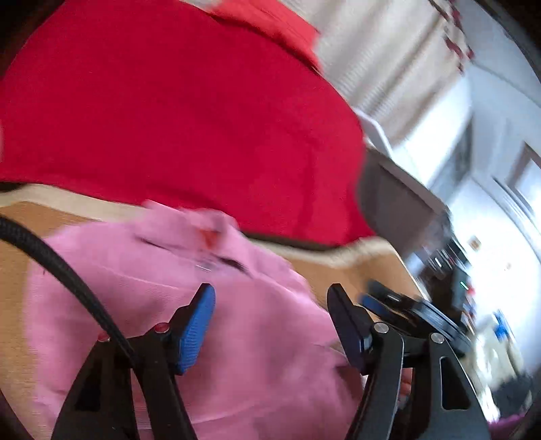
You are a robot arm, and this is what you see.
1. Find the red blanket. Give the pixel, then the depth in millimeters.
(168,118), 388 mm
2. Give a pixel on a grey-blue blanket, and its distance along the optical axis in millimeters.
I don't see the grey-blue blanket anywhere in the frame.
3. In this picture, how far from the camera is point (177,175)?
419 mm, roughly.
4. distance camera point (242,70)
Approximately 431 mm.
